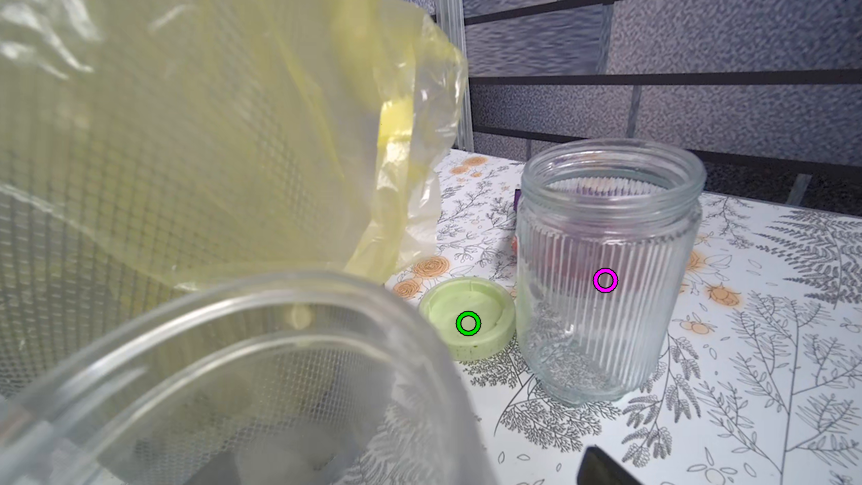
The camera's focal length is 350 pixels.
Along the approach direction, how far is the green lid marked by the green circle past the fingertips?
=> 169mm
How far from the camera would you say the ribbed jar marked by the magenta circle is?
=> 159mm
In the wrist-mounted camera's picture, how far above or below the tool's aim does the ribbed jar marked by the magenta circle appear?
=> up by 11mm
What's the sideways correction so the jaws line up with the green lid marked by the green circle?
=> right by 53mm
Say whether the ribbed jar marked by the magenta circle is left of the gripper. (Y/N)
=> N
